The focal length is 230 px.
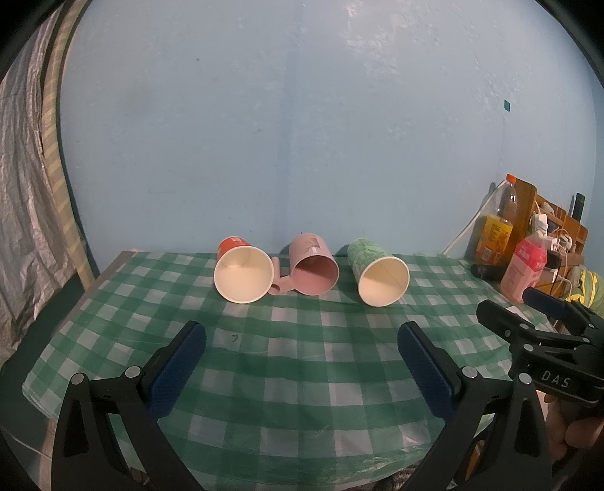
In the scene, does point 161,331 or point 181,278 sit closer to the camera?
point 161,331

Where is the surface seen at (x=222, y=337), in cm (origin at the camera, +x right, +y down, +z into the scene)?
(-9.9, 10.4, 26.9)

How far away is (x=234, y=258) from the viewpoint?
332mm

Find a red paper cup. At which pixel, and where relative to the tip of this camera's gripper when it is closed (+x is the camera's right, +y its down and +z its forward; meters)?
(241, 270), offset (-0.095, -0.010, 0.238)

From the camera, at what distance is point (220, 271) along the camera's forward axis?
32.1 cm

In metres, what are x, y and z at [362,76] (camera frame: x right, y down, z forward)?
(0.113, -0.328, 0.324)

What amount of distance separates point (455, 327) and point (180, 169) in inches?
22.14

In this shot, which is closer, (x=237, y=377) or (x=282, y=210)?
(x=237, y=377)

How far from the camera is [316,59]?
304 millimetres

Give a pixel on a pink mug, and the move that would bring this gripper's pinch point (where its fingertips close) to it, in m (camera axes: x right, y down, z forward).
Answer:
[311,266], offset (0.018, -0.015, 0.272)

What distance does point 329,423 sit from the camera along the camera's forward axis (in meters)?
0.18

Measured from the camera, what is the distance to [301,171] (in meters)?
0.41

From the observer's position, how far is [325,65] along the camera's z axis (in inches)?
12.24

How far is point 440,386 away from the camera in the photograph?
0.06m

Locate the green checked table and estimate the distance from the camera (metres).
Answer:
(302,370), 0.242 metres

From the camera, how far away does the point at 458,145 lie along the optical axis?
0.40 m

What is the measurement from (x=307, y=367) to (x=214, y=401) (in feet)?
0.37

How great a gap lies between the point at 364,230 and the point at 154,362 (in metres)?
0.46

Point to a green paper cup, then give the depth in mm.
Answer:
(379, 272), 378 mm

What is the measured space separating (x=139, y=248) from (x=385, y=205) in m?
0.55

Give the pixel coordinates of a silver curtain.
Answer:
[22,188]

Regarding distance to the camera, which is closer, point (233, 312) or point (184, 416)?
point (184, 416)
